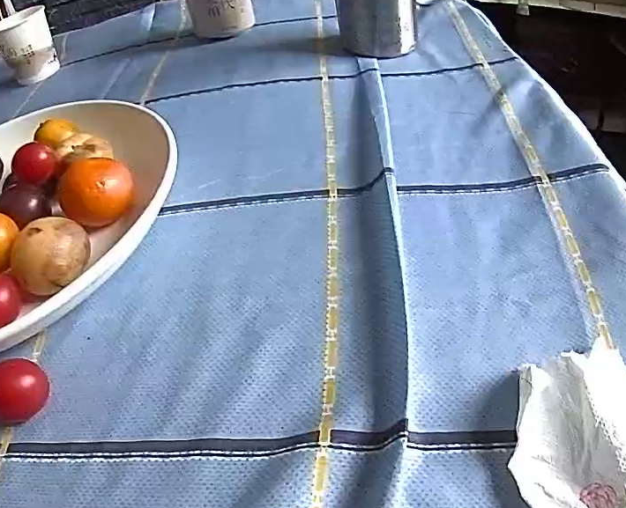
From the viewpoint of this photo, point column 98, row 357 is 25.7 centimetres away.
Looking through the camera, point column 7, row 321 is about 25.6 centimetres away.
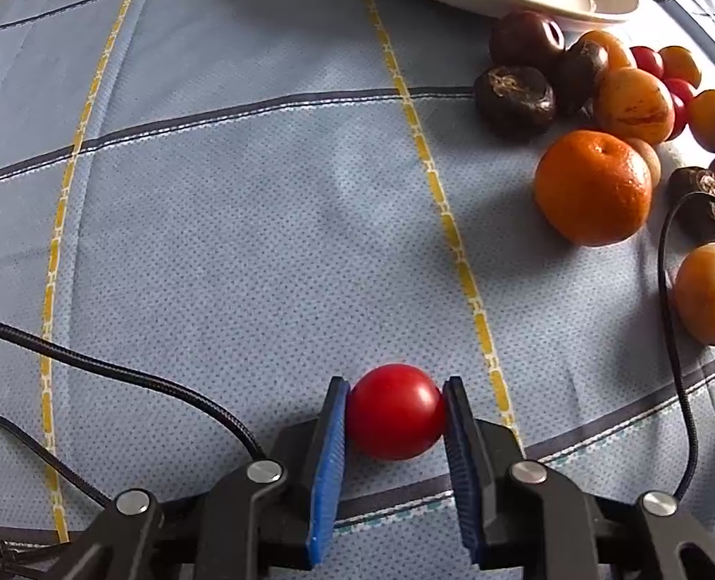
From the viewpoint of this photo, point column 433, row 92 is 19.1 centimetres away.
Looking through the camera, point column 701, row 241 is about 16.7 centimetres away.
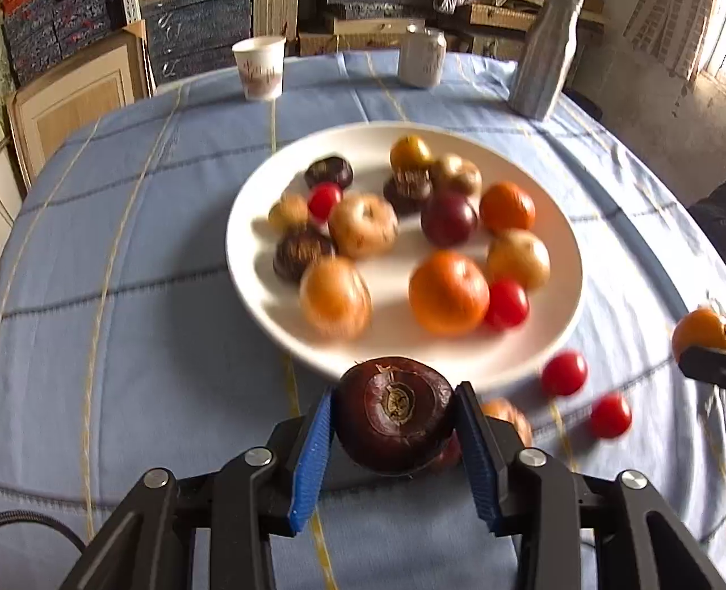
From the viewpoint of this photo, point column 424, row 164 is 27.6 centimetres away.
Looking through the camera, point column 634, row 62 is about 92.4 centimetres away.
